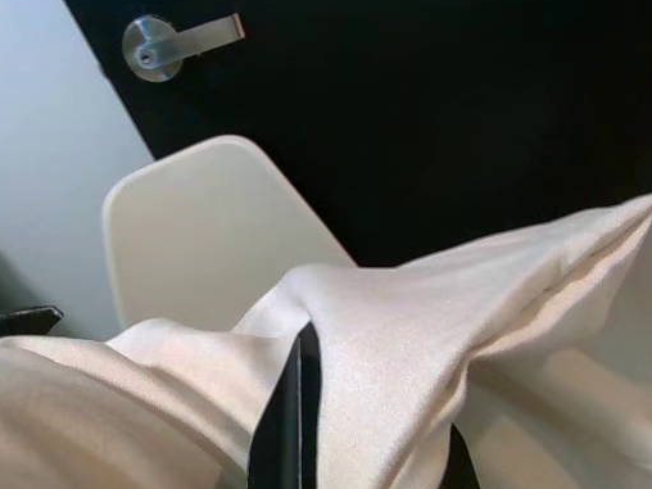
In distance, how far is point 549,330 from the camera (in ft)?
0.262

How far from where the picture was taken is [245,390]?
0.099 metres

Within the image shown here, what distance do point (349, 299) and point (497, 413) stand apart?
3.7 cm

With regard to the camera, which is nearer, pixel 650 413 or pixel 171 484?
pixel 171 484

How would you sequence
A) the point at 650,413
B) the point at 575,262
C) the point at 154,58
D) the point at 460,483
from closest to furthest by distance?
the point at 460,483 < the point at 575,262 < the point at 650,413 < the point at 154,58

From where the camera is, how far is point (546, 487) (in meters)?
0.108

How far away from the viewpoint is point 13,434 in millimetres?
78

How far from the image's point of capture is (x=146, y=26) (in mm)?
572

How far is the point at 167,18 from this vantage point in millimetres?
569

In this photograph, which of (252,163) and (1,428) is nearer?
(1,428)

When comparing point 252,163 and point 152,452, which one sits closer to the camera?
point 152,452

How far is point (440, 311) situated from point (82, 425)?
62mm

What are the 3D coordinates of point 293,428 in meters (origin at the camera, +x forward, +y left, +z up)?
(0.068, 0.004, -0.024)

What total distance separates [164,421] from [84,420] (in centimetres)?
1.8

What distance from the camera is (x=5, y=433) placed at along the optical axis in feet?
0.253

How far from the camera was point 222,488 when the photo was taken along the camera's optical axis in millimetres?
87

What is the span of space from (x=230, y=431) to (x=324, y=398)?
0.033 meters

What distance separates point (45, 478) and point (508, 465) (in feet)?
0.280

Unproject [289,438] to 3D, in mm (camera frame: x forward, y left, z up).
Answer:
(67, 5, -26)

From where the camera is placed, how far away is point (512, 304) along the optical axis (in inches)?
3.09

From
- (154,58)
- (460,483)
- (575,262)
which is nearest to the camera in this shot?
(460,483)

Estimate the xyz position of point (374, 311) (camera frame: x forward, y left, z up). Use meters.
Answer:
(0.086, -0.008, -0.011)

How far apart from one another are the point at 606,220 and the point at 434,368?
0.050m
